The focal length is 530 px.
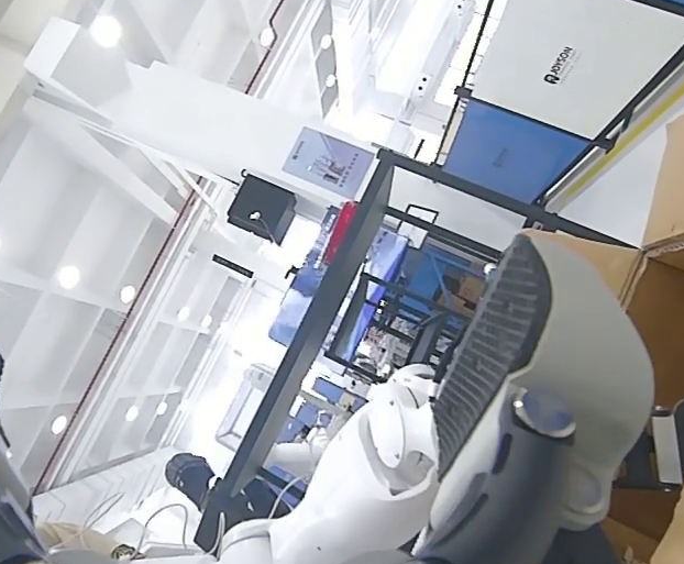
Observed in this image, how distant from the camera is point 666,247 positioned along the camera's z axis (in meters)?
0.465

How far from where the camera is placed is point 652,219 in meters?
0.485

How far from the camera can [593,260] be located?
0.531 meters

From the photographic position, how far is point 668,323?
1.643 feet

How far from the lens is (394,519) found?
0.500m

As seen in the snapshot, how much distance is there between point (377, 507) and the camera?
0.504 m
